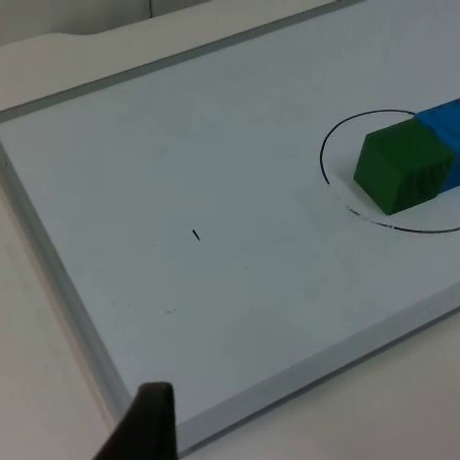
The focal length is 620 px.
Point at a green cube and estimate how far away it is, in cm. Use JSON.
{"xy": [404, 165], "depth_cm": 48.1}
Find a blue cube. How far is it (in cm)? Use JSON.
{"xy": [459, 126], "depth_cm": 50.4}
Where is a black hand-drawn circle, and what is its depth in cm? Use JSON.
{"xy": [387, 111], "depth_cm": 60.5}
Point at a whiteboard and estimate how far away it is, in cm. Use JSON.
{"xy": [226, 268], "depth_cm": 48.6}
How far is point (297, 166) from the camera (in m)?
0.559
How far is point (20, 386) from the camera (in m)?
0.428
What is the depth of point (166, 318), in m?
0.458
